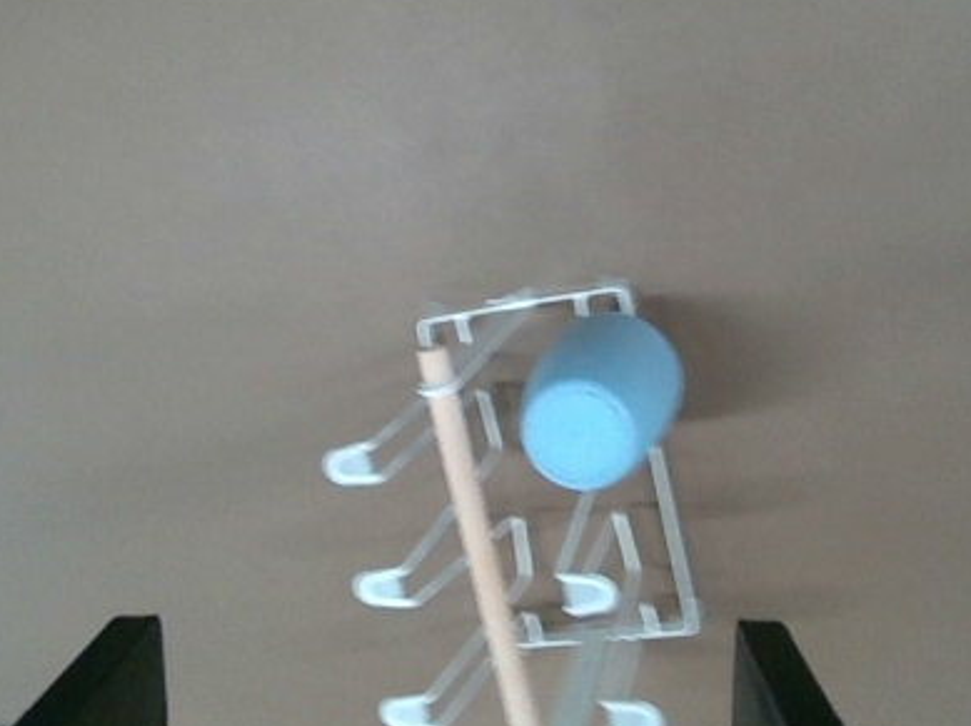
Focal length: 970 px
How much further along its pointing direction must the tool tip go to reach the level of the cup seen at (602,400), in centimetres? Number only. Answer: 27.1
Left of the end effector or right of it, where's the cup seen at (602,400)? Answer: right
